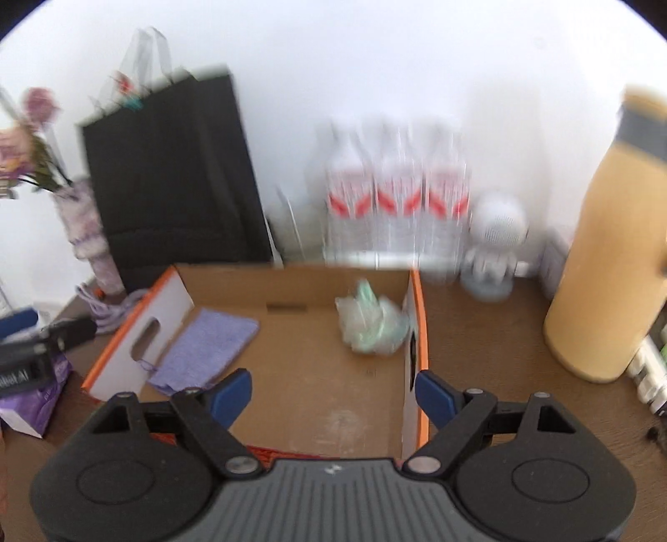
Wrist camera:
Query: What depth would a depth sensor at the camera report for the folded lilac cloth, in centimeters? Leave out the unit.
Result: 35
Query: Does the crumpled pale green bag located at (371, 323) measure less than 20cm from side to side? Write 1 for yes and 0 for no.
Result: 1
Query: The black paper bag located at (171, 179) and the folded lilac cloth located at (209, 348): distance, in centimeters? Leave out the unit.
Result: 22
Query: depth from camera for the open cardboard box
Give it in centimeters. Leave out the unit.
Result: 30
